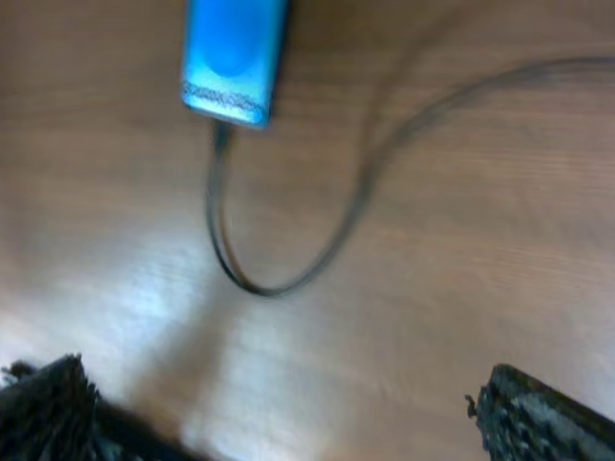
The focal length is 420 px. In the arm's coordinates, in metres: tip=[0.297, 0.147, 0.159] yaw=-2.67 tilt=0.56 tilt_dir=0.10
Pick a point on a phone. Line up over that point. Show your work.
Phone: at (235, 27)
Where the gripper would land: (442, 231)
Gap right in the picture ~ -0.136 m
Gap up in the picture ~ 0.121 m
Picture right, in the arm's axes = (cos(yaw), sin(yaw)) = (cos(-2.67), sin(-2.67)) = (-0.891, -0.454)
Picture up, in the arm's axes = (-sin(yaw), cos(yaw)) = (0.454, -0.891)
Move = gap right * picture right + gap up * picture up = -0.136 * (-0.891, -0.454) + 0.121 * (0.454, -0.891) = (0.176, -0.046) m
Goal = tip + move = (0.297, 0.147) + (0.176, -0.046) = (0.473, 0.101) m
Distance to move = sqrt(0.176**2 + (-0.046)**2) = 0.182 m
Lined up before the move (within 0.02 m)? 0.182 >= 0.02, so no
